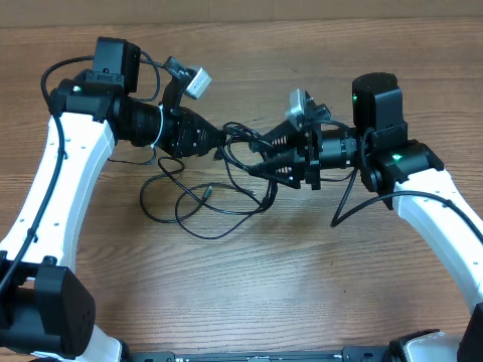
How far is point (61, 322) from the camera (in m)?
0.428
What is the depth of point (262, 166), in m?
0.660
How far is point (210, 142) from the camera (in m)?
0.705
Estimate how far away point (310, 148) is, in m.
0.637
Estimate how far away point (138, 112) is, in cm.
62.2
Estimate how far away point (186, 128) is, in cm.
63.6
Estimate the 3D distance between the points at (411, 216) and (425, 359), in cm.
21.9
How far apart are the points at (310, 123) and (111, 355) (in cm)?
43.7
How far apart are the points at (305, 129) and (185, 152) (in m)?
0.176
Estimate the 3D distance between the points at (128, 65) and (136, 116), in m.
0.067
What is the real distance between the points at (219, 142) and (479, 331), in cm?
43.1
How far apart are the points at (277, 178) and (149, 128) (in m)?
0.197
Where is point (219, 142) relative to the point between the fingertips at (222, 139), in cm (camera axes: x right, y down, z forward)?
-0.5, 0.5, -0.8
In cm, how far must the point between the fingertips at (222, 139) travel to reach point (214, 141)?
2.0
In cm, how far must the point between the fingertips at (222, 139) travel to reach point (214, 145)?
2.0
